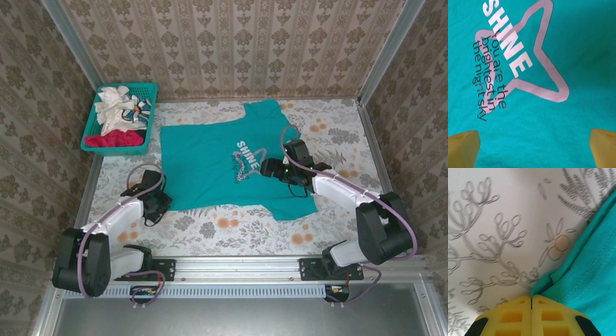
sideways alignment to the teal t-shirt at column 606, row 271:
Right by 5.4 cm
measured depth of the teal t-shirt at column 606, row 271:
9.9 cm
vertical aim offset for the teal t-shirt at column 606, row 271, gripper frame:
Up by 1.5 cm
